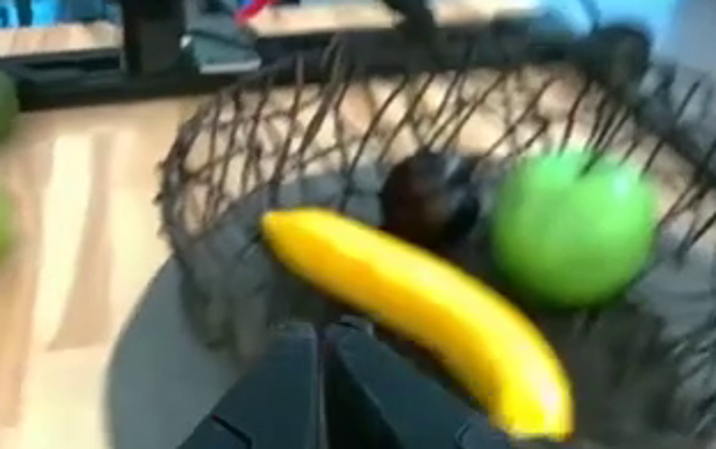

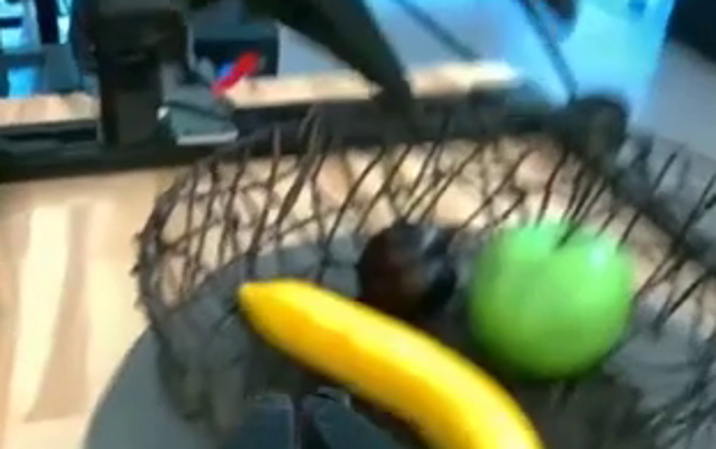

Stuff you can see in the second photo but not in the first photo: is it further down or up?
Up
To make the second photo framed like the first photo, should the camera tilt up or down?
Down
